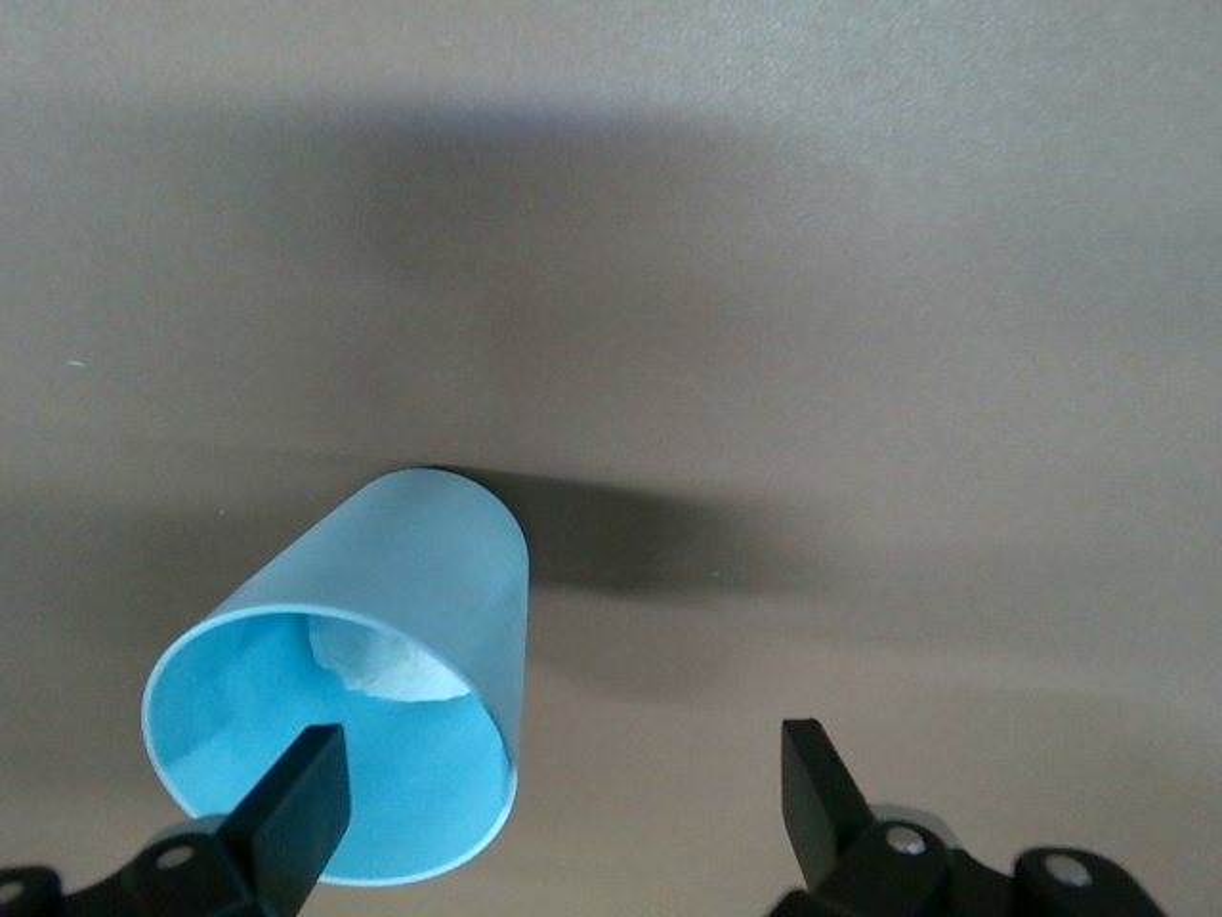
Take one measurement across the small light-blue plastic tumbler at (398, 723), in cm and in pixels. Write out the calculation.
Real size: about 7.4 cm
Edge pixels: (267, 566), (493, 836)
Size in pixels = sqrt((493 - 267)^2 + (836 - 566)^2) = 352 px
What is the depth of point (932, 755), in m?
0.245
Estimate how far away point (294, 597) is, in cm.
14.2
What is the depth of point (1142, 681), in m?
0.228
